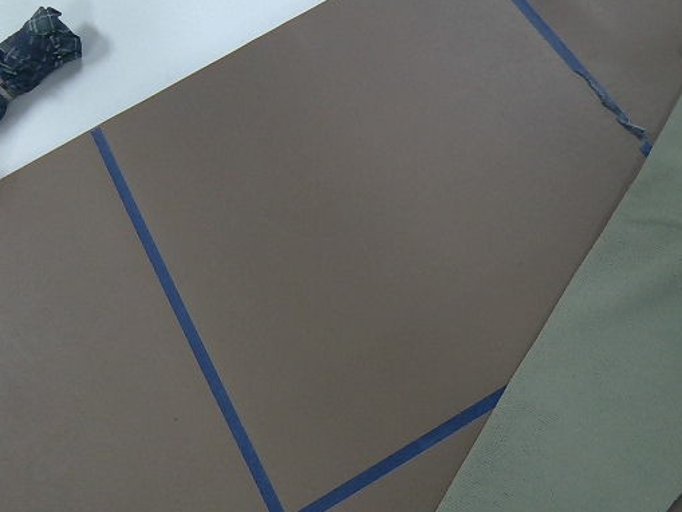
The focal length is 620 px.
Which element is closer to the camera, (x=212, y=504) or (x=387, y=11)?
(x=212, y=504)

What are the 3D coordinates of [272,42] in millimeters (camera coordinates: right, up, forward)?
(-64, 203, 605)

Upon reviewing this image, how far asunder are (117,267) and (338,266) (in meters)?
0.193

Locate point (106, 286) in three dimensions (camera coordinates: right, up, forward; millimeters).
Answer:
(-200, -26, 545)

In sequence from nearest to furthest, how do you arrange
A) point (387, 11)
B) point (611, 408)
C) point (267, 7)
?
point (611, 408) → point (387, 11) → point (267, 7)

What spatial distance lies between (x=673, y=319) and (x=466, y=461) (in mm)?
190

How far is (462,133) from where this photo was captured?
1.771 feet

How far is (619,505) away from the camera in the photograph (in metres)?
0.419

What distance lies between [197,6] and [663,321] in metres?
0.623

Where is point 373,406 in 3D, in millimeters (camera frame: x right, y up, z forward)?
(25, -115, 472)

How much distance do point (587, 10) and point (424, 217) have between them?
0.818 ft

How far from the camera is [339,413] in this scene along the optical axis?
0.475 meters

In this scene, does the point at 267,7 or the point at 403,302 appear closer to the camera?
the point at 403,302

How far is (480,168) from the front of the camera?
0.526 meters

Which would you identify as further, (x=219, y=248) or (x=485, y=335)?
(x=219, y=248)

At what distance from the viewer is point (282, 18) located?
0.741 meters

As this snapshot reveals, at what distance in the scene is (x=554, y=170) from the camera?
51.4cm

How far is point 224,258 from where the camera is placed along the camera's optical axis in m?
0.536

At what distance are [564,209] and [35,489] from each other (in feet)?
1.560

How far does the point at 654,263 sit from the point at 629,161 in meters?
0.090

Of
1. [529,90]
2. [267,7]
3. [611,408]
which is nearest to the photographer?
[611,408]

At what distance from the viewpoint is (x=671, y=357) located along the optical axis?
0.447m

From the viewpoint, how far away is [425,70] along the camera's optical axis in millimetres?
567
